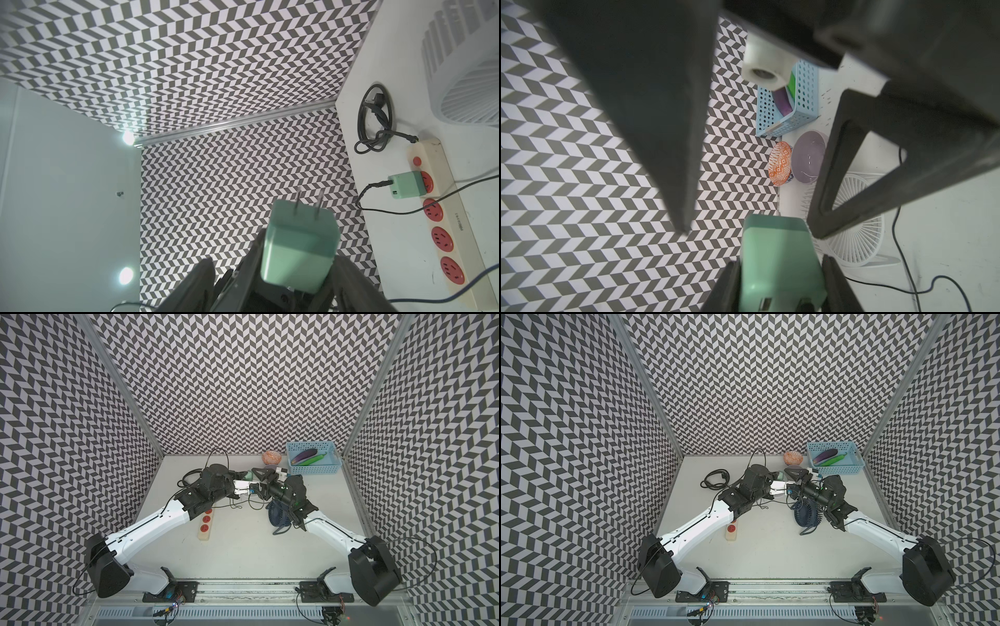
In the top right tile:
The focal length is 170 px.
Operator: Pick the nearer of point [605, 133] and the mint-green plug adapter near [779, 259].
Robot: The mint-green plug adapter near [779, 259]
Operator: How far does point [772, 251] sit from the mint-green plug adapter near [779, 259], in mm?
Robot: 4 mm
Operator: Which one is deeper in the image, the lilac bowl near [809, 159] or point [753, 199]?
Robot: Point [753, 199]
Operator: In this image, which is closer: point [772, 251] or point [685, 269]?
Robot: Point [772, 251]
